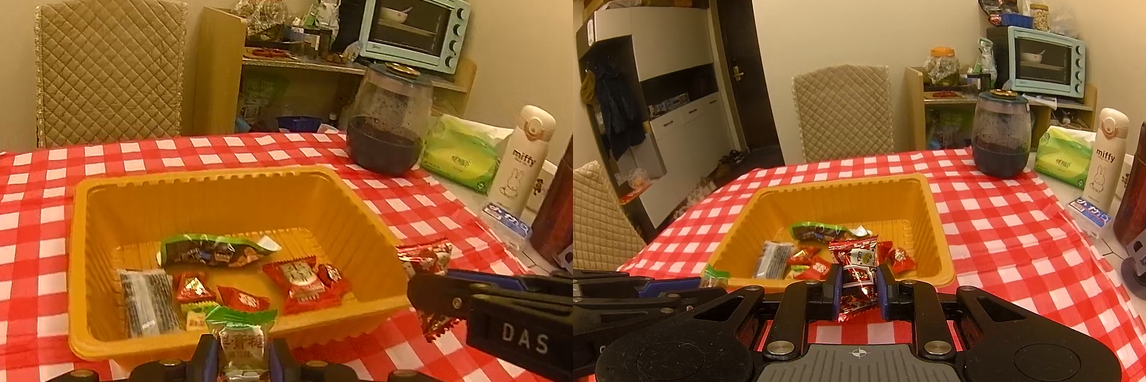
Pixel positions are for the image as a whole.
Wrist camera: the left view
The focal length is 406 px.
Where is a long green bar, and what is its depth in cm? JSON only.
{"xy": [211, 251], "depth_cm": 37.8}
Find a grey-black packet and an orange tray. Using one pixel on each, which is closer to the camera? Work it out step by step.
Grey-black packet: at (149, 302), depth: about 31.7 cm
Orange tray: at (104, 208), depth: about 38.5 cm
Compare the depths: 31.7 < 38.5
Closer to the camera: grey-black packet
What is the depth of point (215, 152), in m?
0.61
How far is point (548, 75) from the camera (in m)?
0.93
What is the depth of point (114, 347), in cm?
22.6
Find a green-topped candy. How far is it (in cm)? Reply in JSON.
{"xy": [241, 346], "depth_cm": 15.1}
